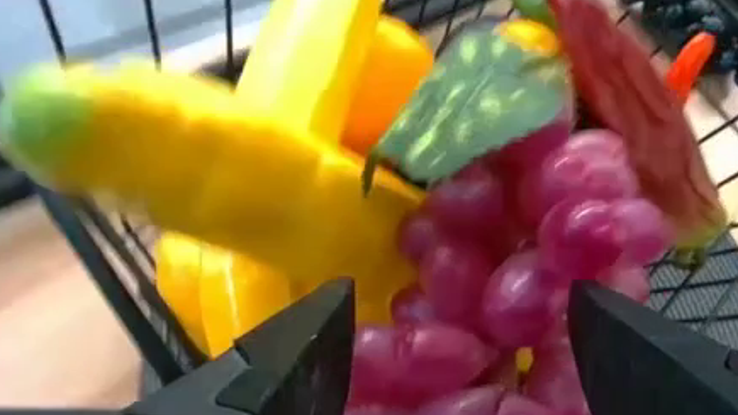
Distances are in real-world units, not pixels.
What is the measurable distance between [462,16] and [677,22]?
7.32 inches

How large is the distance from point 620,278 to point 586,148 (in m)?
0.036

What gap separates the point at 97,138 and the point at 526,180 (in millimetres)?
97

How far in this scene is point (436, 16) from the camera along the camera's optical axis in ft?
1.159

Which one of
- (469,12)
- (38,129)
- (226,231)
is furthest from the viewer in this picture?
(469,12)

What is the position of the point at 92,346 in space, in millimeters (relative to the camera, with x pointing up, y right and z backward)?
(-56, -110, -231)

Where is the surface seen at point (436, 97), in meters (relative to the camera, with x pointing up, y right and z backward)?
(0.027, 0.017, -0.135)

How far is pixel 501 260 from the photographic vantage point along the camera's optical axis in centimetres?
13.5

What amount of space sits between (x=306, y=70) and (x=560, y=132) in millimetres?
76

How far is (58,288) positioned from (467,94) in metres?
0.193

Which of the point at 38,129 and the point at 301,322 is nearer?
the point at 301,322

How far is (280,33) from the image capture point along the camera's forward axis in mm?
173

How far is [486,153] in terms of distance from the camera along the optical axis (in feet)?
0.410

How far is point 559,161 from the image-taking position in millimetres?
135

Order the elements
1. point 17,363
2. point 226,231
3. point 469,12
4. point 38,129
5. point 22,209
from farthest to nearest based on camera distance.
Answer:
point 469,12 > point 22,209 > point 17,363 > point 226,231 > point 38,129

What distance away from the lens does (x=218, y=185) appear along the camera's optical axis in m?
0.127

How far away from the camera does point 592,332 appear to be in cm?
9.1

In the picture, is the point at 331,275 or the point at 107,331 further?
the point at 107,331

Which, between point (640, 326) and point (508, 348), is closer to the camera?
point (640, 326)

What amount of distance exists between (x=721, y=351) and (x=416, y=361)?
0.065 meters

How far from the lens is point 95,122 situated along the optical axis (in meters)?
0.114

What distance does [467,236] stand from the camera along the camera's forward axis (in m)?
0.134

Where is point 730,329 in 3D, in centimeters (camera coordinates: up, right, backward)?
(-7.7, 22.6, -32.1)
